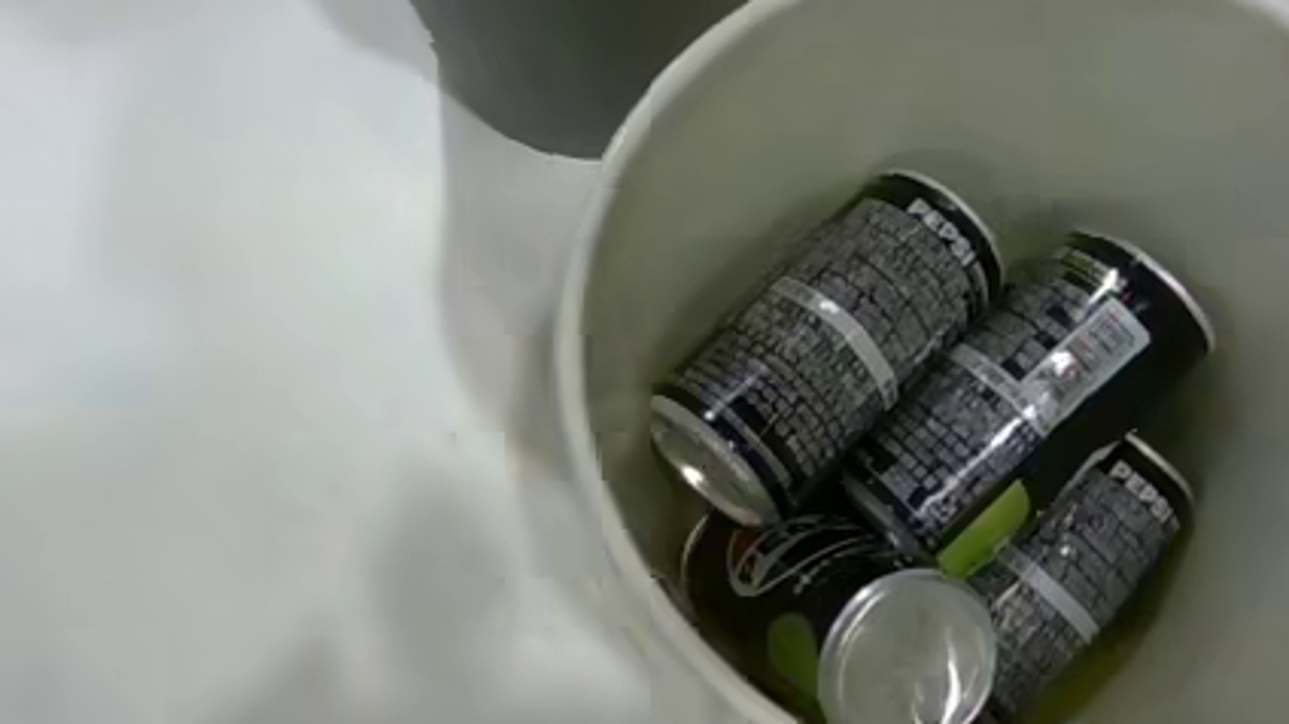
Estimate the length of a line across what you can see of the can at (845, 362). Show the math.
Real span ~ 5.4 cm
Edges: (764, 283), (890, 406)
Span in pixels = sqrt((890 - 764)**2 + (406 - 283)**2) = 176 px
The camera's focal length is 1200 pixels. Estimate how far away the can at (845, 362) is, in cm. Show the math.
Depth = focal length * real span / span in pixels = 1200 * 5.4 / 176 = 36.8 cm
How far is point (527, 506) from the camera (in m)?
0.48
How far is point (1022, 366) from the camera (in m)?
0.34
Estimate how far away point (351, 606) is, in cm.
47.7
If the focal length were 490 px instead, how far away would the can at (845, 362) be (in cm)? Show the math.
Depth = focal length * real span / span in pixels = 490 * 5.4 / 176 = 15.0 cm
